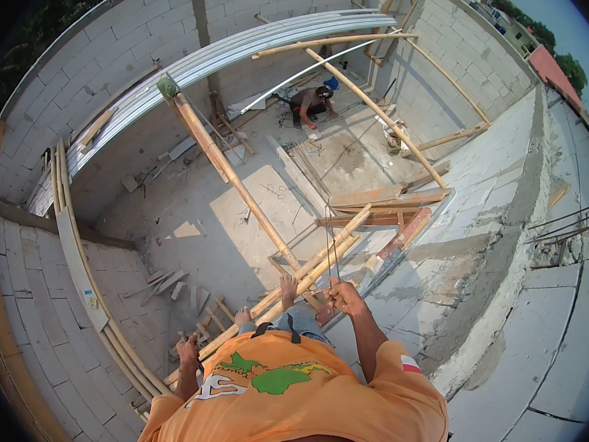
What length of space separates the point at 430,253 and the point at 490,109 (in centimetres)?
325.8

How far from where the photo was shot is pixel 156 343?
1.857 meters

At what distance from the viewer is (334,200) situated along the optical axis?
334.8 centimetres

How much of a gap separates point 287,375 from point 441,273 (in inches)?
27.64

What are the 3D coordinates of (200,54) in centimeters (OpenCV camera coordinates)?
(-104.0, -179.1, 178.4)

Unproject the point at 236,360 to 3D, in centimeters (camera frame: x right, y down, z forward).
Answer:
(-10.6, 24.7, 33.7)

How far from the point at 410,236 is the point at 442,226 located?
0.665 feet

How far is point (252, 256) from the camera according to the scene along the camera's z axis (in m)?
3.010

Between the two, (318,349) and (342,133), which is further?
(342,133)

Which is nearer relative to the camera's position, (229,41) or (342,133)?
(229,41)

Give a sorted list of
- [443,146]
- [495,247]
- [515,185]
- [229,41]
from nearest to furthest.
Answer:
[495,247]
[515,185]
[229,41]
[443,146]

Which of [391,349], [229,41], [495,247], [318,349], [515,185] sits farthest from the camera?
[229,41]

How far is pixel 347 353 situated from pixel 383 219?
1103mm

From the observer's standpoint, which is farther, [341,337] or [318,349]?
[341,337]

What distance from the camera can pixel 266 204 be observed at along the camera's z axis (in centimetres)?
339.1

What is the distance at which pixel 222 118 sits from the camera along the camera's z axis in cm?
329.5

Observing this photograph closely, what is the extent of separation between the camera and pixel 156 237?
2.968m

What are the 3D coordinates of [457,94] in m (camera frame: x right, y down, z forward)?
(2.544, -2.014, 2.442)

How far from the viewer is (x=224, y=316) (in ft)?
9.284

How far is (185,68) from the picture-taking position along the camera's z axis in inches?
64.47

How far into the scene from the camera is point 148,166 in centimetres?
312.3

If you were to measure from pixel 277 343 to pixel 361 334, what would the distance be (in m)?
0.203

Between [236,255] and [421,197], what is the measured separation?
7.699ft
